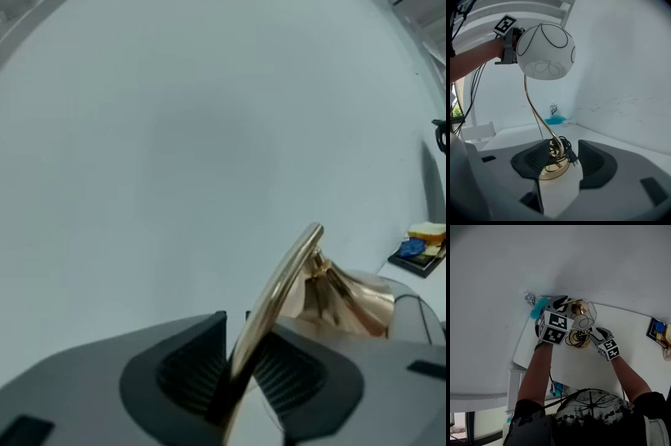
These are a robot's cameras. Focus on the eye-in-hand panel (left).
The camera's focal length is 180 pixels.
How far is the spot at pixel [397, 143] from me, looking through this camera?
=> That's 51.8cm.
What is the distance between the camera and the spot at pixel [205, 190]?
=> Looks like 33.6cm.
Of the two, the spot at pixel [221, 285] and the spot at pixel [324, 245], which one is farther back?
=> The spot at pixel [324, 245] is further away.
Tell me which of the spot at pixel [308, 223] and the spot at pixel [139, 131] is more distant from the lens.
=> The spot at pixel [308, 223] is farther.
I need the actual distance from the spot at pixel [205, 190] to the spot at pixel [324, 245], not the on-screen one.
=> They're about 31.4cm apart.
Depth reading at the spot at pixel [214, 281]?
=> It's roughly 34.8cm from the lens.
